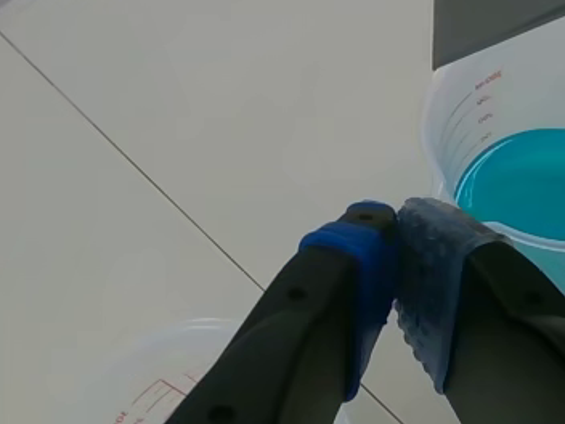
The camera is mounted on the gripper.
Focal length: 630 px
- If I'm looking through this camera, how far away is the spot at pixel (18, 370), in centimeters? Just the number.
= 30.5
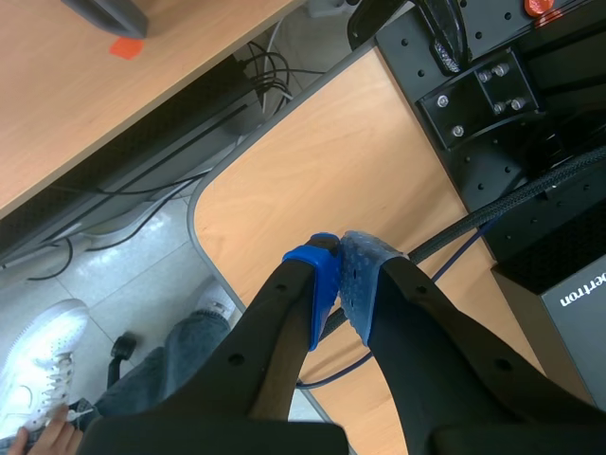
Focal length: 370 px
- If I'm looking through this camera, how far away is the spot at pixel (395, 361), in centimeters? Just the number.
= 9.7
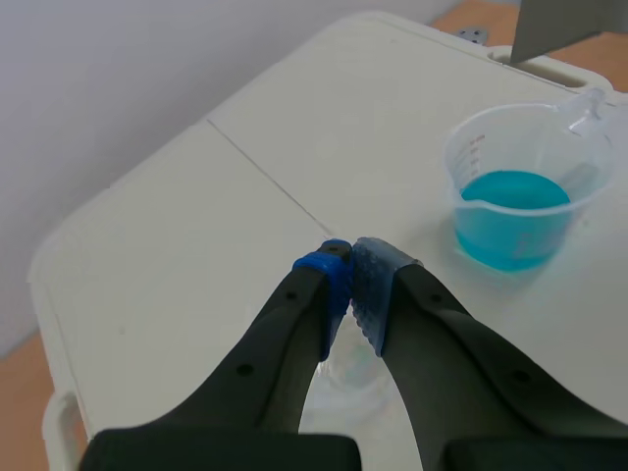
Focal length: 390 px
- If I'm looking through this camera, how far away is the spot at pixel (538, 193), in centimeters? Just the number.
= 28.5
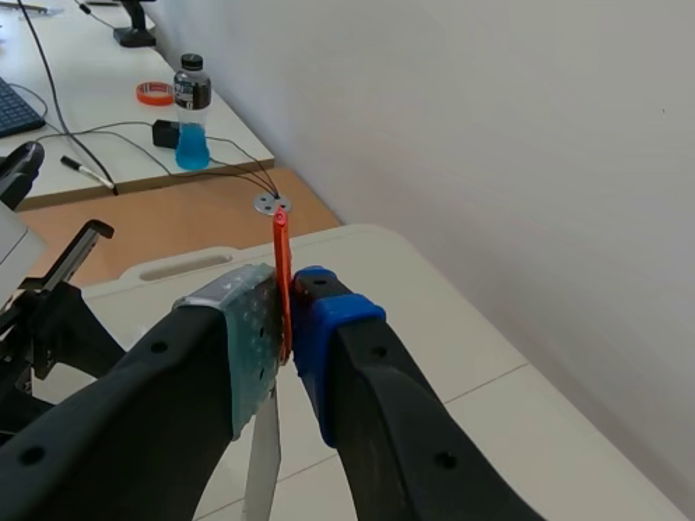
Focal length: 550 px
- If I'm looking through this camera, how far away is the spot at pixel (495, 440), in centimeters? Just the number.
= 50.5
